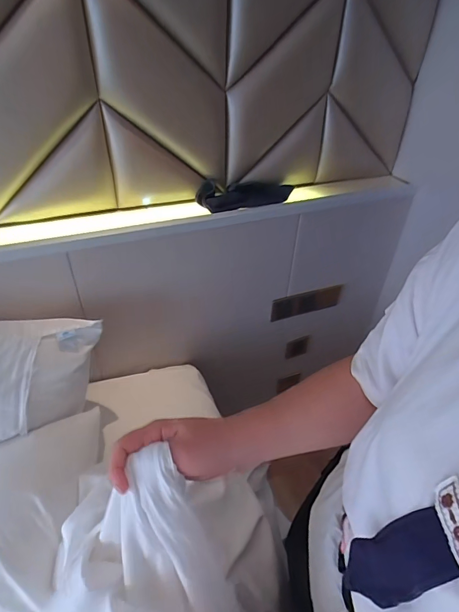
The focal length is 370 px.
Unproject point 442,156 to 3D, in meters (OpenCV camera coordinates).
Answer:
(0.597, -0.420, 1.040)

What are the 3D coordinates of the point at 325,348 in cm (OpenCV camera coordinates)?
(36.9, 16.6, 143.2)

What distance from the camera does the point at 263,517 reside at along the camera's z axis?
2.137ft

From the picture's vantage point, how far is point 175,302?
41.86 inches

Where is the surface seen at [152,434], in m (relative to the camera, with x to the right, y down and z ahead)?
(-0.071, 0.119, 0.342)

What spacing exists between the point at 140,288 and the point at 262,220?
1.225 feet

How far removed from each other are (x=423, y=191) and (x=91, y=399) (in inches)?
44.67

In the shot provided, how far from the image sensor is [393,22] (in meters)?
0.930

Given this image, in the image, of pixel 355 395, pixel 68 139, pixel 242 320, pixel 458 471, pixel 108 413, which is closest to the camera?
pixel 458 471

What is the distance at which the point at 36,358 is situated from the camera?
771 millimetres

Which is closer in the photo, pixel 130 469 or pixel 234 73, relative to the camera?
pixel 130 469

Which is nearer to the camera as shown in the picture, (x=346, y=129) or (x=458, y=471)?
(x=458, y=471)

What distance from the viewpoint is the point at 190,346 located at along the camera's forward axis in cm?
117.6

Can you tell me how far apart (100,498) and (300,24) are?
104.5 centimetres

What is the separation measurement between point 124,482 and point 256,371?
1.060m

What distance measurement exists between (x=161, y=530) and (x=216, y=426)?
0.099m

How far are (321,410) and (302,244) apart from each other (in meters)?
0.766

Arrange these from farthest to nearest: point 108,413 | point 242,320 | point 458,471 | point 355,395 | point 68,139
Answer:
point 242,320 → point 108,413 → point 68,139 → point 355,395 → point 458,471

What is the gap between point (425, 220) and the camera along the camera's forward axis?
112.4cm

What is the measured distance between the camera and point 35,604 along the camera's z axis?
1.985ft

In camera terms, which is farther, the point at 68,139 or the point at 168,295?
the point at 168,295

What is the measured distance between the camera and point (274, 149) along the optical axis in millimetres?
1002

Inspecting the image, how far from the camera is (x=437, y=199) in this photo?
1091 millimetres
